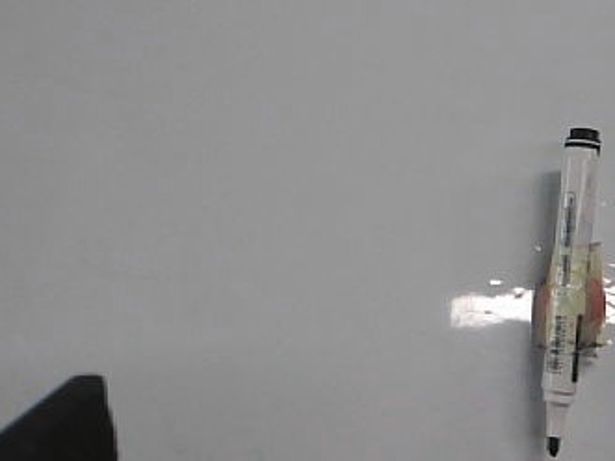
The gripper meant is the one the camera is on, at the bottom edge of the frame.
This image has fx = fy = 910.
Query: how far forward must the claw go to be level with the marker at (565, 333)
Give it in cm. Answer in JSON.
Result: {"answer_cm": 24.0}
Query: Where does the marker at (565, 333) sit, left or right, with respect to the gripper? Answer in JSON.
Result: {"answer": "right"}
